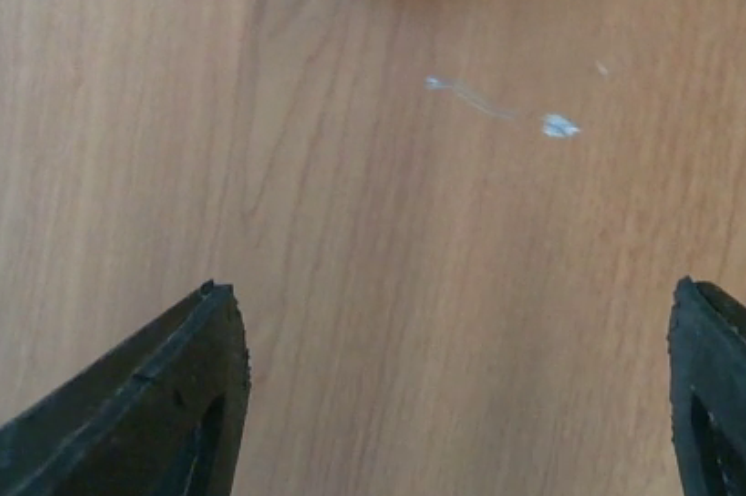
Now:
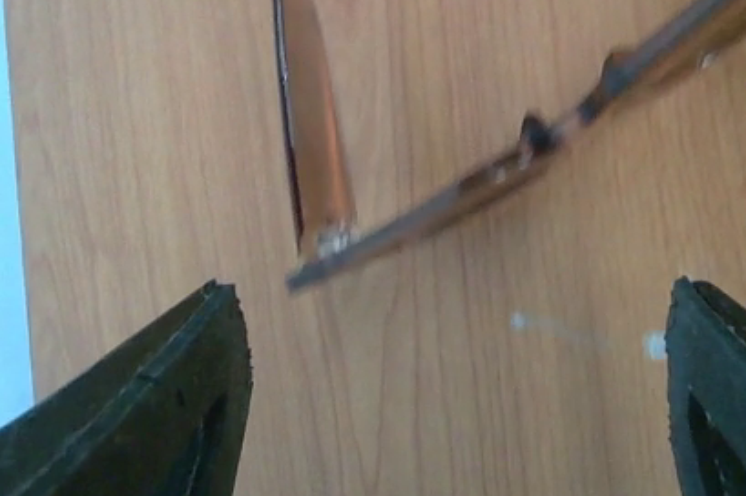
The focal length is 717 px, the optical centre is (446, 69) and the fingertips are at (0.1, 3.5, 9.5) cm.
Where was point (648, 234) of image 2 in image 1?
[580, 22]
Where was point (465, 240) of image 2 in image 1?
[406, 1]
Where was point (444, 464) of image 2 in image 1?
[323, 201]
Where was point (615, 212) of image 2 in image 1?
out of view
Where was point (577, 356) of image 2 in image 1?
[478, 121]
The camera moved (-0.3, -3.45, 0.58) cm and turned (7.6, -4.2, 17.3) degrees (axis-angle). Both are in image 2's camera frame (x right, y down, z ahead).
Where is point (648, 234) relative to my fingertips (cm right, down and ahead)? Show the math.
Match in image 1: (580, 22)
Lens distortion: small
Corrected for the turn = (580, 22) rotated by (-7.6, 4.2, -17.3) degrees = (628, 70)
Shift in y = 70 - 234 = -164 px
Pixels from centre = 70 - 69 = 1 px
Depth = (focal length · move down - pixels from centre · move ahead) / shift = (717 · (-3.45) - 1 · 0.58) / (-164) = (-2473.65 - 0.58) / (-164) = -2474.23 / (-164) = 15.1 cm
Right of the camera = (x - centre x) · depth / focal length = (648 - 446) · 15.1 / 717 = 4.3 cm
Down from the camera = (y - centre y) · depth / focal length = (234 - 69) · 15.1 / 717 = 3.5 cm
Offset = (right, down, depth) - fingertips = (4.3, 3.5, 15.1) - (0.1, 3.5, 9.5) = (4.2, 0.0, 5.6) cm
Is that point where the fingertips would close? no
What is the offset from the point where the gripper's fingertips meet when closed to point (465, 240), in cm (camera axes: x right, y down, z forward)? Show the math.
Match in image 1: (406, 1)
Lens distortion: small
Corrected for the turn = (406, 1) rotated by (-7.6, 4.2, -17.3) degrees = (454, 102)
Shift in y = 102 - 240 = -138 px
Pixels from centre = 102 - 69 = 33 px
Depth = (focal length · move down - pixels from centre · move ahead) / shift = (717 · (-3.45) - 33 · 0.58) / (-138) = (-2473.65 - 19.14) / (-138) = -2492.79 / (-138) = 18.1 cm
Right of the camera = (x - centre x) · depth / focal length = (465 - 446) · 18.1 / 717 = 0.5 cm
Down from the camera = (y - centre y) · depth / focal length = (240 - 69) · 18.1 / 717 = 4.3 cm
Offset = (right, down, depth) - fingertips = (0.5, 4.3, 18.1) - (0.1, 3.5, 9.5) = (0.4, 0.8, 8.6) cm
Is that point where the fingertips would close? no
